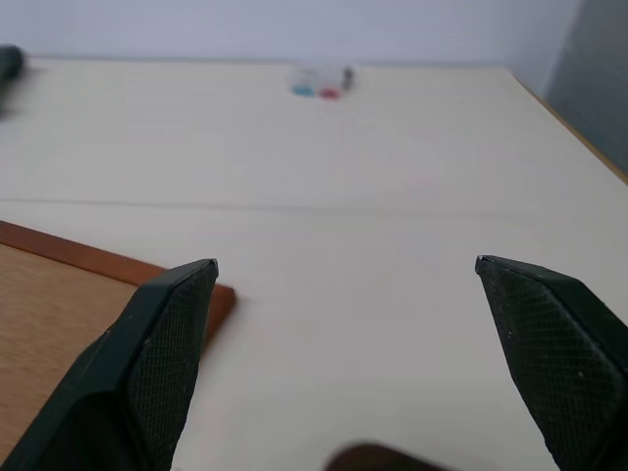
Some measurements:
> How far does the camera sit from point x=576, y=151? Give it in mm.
Estimated at 424 mm.
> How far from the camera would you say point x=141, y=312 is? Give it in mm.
69 mm from the camera.
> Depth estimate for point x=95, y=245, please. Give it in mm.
Approximately 285 mm.
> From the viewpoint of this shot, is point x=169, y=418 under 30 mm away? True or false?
false
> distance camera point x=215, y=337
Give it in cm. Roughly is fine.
About 22 cm.
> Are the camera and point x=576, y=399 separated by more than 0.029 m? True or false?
true
